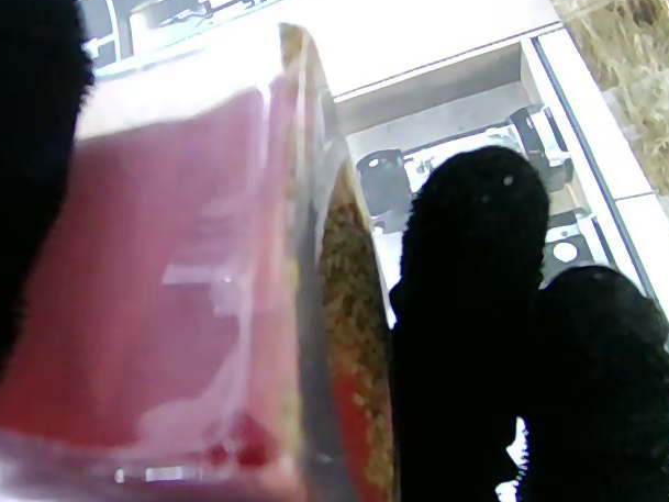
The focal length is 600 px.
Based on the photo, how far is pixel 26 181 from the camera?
0.199ft

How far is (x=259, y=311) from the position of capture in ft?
0.23

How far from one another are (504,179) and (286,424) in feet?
0.18

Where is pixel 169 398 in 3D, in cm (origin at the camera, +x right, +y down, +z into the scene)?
(-1.9, 1.7, 6.5)

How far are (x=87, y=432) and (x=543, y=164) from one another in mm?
746

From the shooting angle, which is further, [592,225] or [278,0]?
[278,0]

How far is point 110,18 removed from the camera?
101.1 centimetres

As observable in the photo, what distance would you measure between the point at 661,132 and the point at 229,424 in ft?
1.78

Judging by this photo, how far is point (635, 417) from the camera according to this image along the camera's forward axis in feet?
0.33

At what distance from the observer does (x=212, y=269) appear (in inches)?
2.86

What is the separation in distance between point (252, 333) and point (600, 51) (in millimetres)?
629

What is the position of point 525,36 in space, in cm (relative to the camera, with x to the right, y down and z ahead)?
(22.6, -26.2, 82.0)

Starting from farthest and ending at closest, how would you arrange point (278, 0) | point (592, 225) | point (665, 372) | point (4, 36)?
1. point (278, 0)
2. point (592, 225)
3. point (665, 372)
4. point (4, 36)

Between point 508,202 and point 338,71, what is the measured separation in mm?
797

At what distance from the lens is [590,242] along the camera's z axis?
0.70 meters

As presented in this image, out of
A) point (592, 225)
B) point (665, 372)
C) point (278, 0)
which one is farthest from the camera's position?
point (278, 0)

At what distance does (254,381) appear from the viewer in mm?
65

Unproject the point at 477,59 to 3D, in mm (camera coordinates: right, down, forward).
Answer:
(169, -237, 817)

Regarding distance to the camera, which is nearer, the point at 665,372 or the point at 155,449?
the point at 155,449

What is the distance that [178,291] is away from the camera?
0.235 ft

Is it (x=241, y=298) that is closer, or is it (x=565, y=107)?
(x=241, y=298)

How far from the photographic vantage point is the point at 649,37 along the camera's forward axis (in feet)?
1.62
